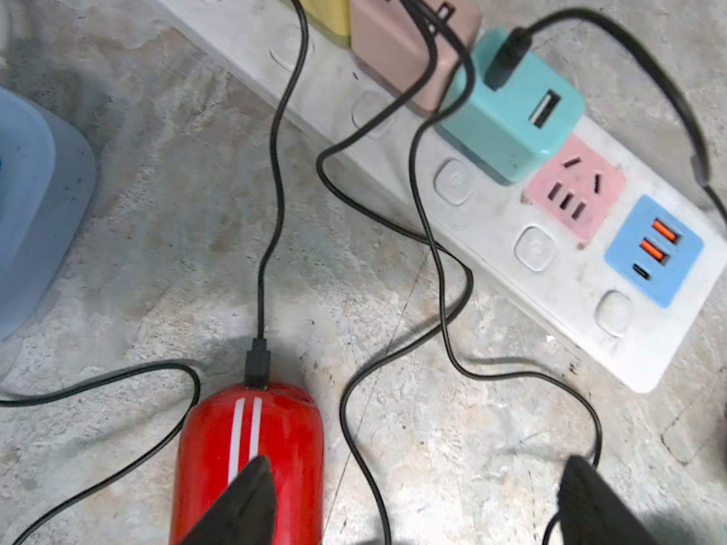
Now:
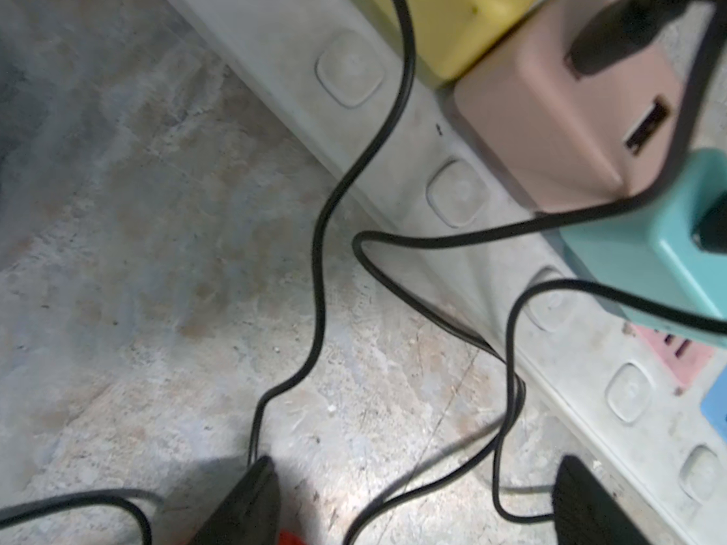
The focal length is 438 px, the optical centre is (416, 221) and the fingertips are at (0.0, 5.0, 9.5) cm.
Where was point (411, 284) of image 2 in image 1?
[369, 203]
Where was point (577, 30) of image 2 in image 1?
out of view
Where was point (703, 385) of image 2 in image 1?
[603, 240]
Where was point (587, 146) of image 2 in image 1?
[404, 42]
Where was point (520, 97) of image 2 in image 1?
[365, 24]
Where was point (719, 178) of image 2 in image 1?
[495, 40]
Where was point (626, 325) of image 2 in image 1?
[522, 195]
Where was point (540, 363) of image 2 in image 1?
[453, 228]
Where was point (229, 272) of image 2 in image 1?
[240, 206]
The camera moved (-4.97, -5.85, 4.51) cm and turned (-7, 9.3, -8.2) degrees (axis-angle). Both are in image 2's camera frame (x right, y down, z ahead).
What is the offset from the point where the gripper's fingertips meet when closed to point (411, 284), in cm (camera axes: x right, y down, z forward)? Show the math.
In image 1: (369, 203)
Lens distortion: small
Corrected for the turn = (369, 203) rotated by (7, -9.3, 8.2) degrees = (301, 135)
Disparity in y = 135 - 284 = -149 px
Pixels from centre = 135 - 221 = -86 px
Depth = (focal length × move down - pixels from centre × move ahead) / disparity = (438 × (-5.85) - (-86) × 4.51) / (-149) = (-2562.3 - (-387.86)) / (-149) = -2174.44 / (-149) = 14.6 cm
Right of the camera = (x - centre x) × depth / focal length = (411 - 416) × 14.6 / 438 = -0.2 cm
Down from the camera = (y - centre y) × depth / focal length = (284 - 221) × 14.6 / 438 = 2.1 cm
Offset = (right, down, depth) - fingertips = (-0.2, 2.1, 14.6) - (0.0, 5.0, 9.5) = (-0.2, -2.9, 5.1) cm
Is that point where the fingertips would close? no
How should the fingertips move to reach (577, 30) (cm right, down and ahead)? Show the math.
In image 1: out of view, so can't triangulate
Estimated depth ≈ 8.0 cm
Right of the camera ≈ 2.9 cm
Down from the camera ≈ -3.3 cm
Offset = (right, down, depth) - fingertips = (2.9, -3.3, 8.0) - (0.0, 5.0, 9.5) = (2.9, -8.3, -1.5) cm
Is that point where the fingertips would close? no
